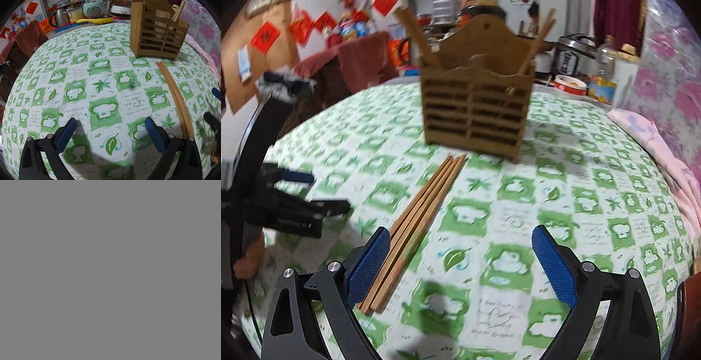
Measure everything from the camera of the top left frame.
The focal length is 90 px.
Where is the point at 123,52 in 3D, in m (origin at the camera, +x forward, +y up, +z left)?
(0.196, 0.106, -0.032)

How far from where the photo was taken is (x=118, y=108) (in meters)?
0.122

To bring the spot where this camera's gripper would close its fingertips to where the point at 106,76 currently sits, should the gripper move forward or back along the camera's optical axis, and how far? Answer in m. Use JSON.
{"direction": "forward", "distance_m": 0.023}

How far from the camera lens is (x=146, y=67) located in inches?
6.61

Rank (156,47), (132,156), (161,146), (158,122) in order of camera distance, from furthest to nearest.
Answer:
(156,47) > (158,122) > (132,156) > (161,146)

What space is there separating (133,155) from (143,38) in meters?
0.209

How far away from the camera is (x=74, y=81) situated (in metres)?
0.149

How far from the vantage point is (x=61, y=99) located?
0.425ft

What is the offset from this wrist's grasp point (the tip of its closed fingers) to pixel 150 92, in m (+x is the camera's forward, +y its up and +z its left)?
(0.005, 0.038, -0.069)

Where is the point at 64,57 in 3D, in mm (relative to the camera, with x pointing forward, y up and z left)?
(196, 104, 130)

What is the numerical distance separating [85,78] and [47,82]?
97 millimetres

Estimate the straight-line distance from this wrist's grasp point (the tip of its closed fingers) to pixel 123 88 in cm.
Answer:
5.1

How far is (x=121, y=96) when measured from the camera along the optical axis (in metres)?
0.132

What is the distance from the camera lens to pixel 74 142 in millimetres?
96

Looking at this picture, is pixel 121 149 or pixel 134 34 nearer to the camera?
pixel 121 149

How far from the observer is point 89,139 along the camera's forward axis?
0.326 feet

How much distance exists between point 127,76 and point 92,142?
0.409 feet

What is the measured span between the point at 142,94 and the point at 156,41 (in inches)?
5.32

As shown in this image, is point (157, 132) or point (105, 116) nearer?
point (157, 132)

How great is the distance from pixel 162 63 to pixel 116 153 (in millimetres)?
214

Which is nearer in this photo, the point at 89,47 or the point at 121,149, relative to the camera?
the point at 121,149

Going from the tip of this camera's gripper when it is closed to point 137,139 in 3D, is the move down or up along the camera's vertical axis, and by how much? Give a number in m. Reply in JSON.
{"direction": "down", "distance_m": 0.025}

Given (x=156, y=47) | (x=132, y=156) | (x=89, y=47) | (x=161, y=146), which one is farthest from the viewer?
(x=89, y=47)

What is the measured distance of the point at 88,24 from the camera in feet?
1.402

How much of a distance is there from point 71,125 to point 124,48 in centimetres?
22.2

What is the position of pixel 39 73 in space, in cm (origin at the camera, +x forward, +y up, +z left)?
(17.2, 6.0, 20.5)

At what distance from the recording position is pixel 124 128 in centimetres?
10.7
